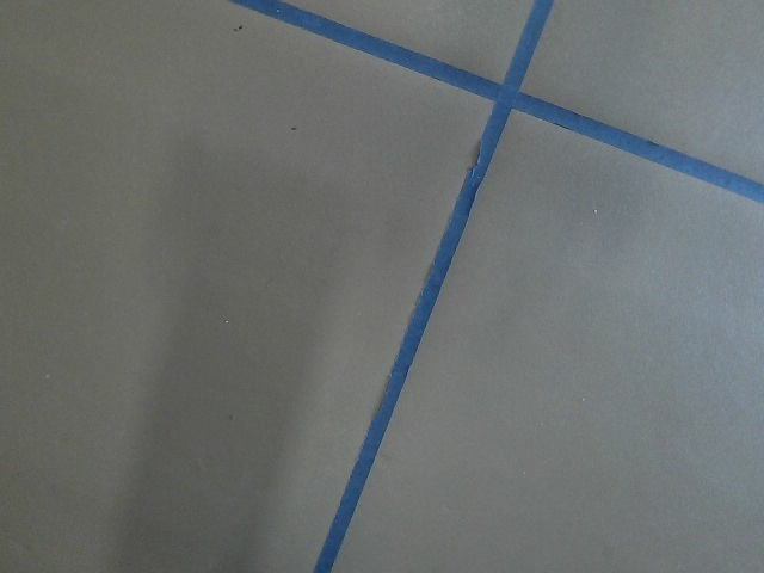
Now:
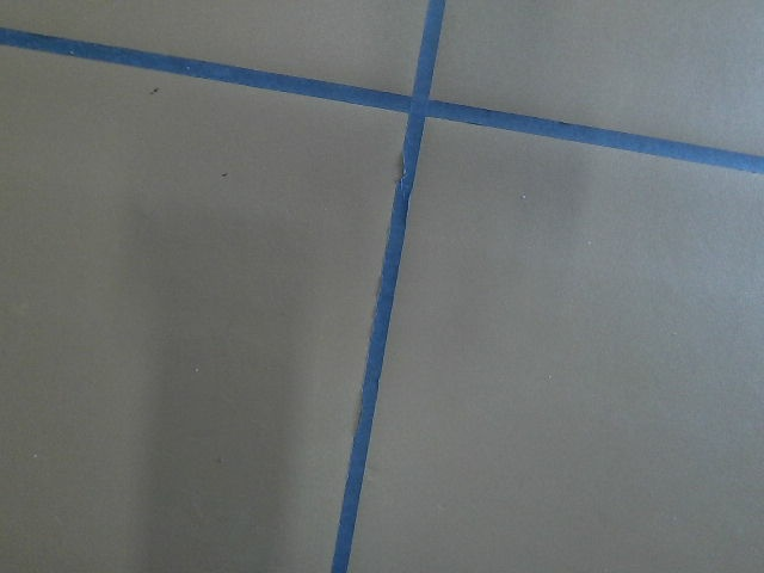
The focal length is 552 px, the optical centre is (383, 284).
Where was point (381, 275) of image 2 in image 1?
[433, 262]
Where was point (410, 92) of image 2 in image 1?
[500, 80]
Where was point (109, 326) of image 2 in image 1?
[146, 260]
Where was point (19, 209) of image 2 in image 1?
[78, 123]
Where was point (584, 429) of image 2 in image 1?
[606, 458]
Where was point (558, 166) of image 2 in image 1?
[637, 186]
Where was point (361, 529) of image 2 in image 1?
[360, 514]
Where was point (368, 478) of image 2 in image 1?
[378, 464]
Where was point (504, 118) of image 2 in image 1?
[592, 126]
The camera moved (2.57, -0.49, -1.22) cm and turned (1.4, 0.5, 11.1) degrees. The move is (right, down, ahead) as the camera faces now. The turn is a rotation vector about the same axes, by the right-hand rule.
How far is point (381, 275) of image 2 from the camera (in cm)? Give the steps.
Same point in image 1: (433, 262)
Lens distortion: small
Without the rotation = (433, 262) rotated by (-1.4, -0.5, -11.1) degrees = (424, 267)
Disparity in x = 424 − 381 = 43 px
Pixels from centre = 424 − 383 = 41 px
Depth = (focal length × move right − pixels from centre × move ahead) ÷ disparity = (552 × 2.57 − 41 × (-1.22)) ÷ 43 = (1418.64 − (-50.02)) ÷ 43 = 1468.66 ÷ 43 = 34.2 cm
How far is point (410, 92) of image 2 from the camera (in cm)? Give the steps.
Same point in image 1: (500, 80)
Lens distortion: small
Without the rotation = (500, 80) rotated by (-1.4, -0.5, -11.1) degrees = (454, 77)
Disparity in x = 454 − 410 = 44 px
Pixels from centre = 454 − 383 = 71 px
Depth = (focal length × move right − pixels from centre × move ahead) ÷ disparity = (552 × 2.57 − 71 × (-1.22)) ÷ 44 = (1418.64 − (-86.62)) ÷ 44 = 1505.26 ÷ 44 = 34.2 cm
